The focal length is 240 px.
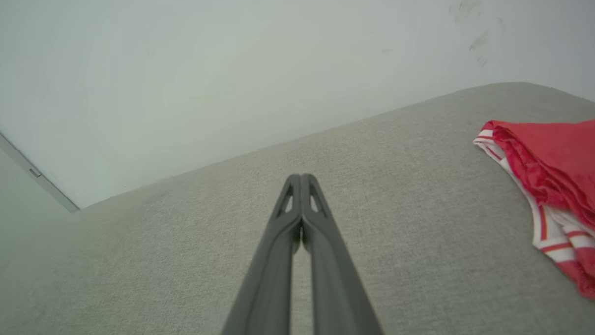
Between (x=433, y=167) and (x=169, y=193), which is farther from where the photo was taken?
(x=169, y=193)

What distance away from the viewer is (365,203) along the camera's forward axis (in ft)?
0.855

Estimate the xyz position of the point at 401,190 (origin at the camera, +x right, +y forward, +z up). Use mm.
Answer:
(112, 260, -24)

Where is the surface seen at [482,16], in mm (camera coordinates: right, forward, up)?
(411, 513, 336)

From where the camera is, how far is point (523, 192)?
20.9 centimetres

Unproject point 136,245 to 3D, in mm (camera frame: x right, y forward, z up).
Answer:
(-232, 342, -113)

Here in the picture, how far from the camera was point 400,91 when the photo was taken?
0.608 meters

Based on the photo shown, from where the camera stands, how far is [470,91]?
0.423 metres

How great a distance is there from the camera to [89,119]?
2.366 ft

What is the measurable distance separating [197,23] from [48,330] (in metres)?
0.614

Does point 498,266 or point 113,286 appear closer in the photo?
point 498,266

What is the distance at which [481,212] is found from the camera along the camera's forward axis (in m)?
0.209

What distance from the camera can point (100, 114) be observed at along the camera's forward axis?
70.8 centimetres

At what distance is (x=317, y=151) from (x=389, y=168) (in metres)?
0.134

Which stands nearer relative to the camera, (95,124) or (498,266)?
(498,266)

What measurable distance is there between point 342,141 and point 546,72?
1.934ft

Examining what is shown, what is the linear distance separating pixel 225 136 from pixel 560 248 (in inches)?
27.18

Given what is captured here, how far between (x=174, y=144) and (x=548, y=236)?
0.809 meters

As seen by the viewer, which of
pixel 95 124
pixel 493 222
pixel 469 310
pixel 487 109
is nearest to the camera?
pixel 469 310

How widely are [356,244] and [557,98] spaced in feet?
1.179

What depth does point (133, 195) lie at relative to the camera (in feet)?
1.796

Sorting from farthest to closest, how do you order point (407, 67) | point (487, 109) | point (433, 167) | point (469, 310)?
point (407, 67) → point (487, 109) → point (433, 167) → point (469, 310)

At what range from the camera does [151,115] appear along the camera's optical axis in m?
0.693
